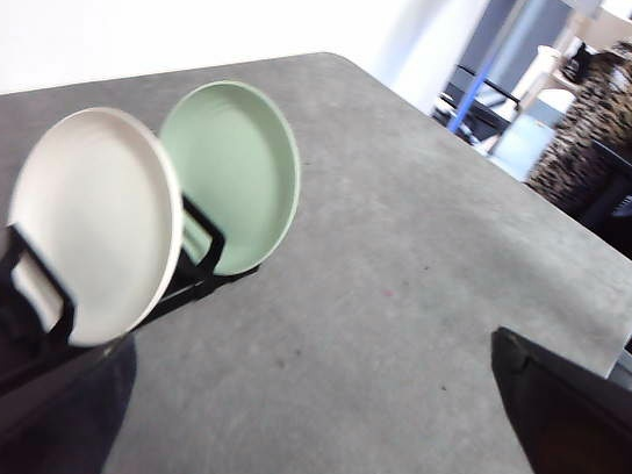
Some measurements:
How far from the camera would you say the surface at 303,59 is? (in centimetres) 110.4 centimetres
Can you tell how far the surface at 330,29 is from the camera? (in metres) 1.143 metres
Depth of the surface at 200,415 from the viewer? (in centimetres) 47.8 centimetres
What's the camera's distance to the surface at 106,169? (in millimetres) 490 millimetres
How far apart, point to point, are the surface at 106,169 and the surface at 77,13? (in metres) 0.360 metres
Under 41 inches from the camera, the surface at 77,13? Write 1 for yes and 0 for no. 1
